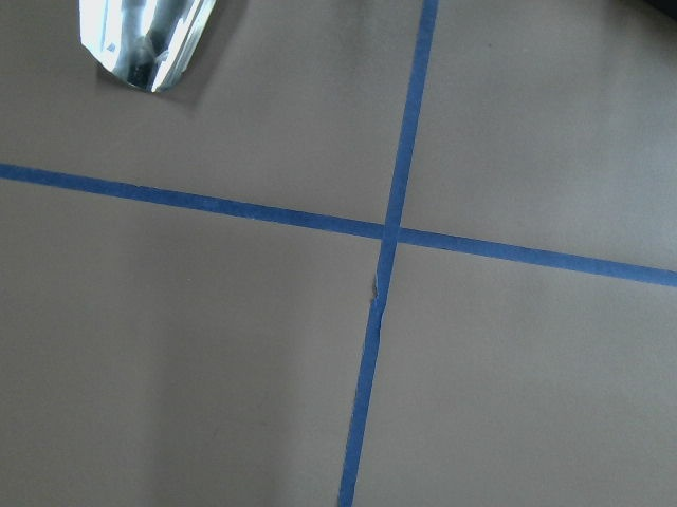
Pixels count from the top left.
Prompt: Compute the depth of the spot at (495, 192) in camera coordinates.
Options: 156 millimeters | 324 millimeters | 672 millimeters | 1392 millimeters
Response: 324 millimeters

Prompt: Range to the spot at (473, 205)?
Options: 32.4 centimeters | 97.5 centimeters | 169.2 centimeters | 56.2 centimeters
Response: 32.4 centimeters

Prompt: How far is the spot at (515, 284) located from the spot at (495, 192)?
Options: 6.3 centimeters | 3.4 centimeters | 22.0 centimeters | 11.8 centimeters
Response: 6.3 centimeters

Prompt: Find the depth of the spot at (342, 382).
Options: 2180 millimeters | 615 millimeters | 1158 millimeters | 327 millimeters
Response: 327 millimeters

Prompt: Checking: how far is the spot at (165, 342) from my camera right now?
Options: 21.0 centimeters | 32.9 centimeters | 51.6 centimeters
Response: 32.9 centimeters

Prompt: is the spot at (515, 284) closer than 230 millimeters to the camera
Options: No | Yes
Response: No

